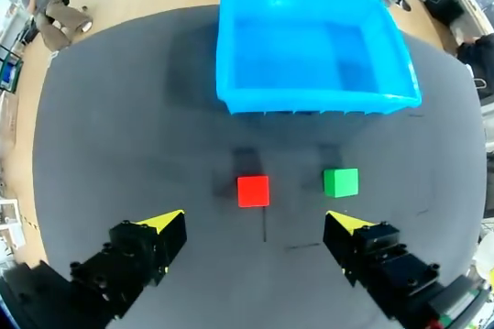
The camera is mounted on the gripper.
Tell me the distance from the camera to the red cube at 254,191.
a. 38 cm b. 18 cm c. 79 cm d. 164 cm
b.
hey which is further back, the green cube at 339,181 or the blue plastic box at 312,48
a. the green cube b. the blue plastic box
b.
How wide does the hand have to open to take the red cube at 254,191? Answer in cm. A rough figure will do.
3 cm
Find the real distance, not the image one, between the blue plastic box at 312,48 and the green cube at 339,181.
a. 18 cm b. 29 cm
a.
